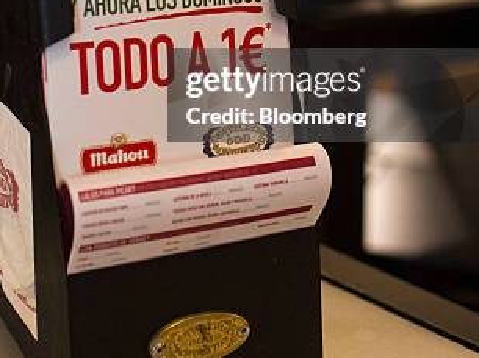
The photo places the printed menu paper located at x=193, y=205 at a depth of 840mm.
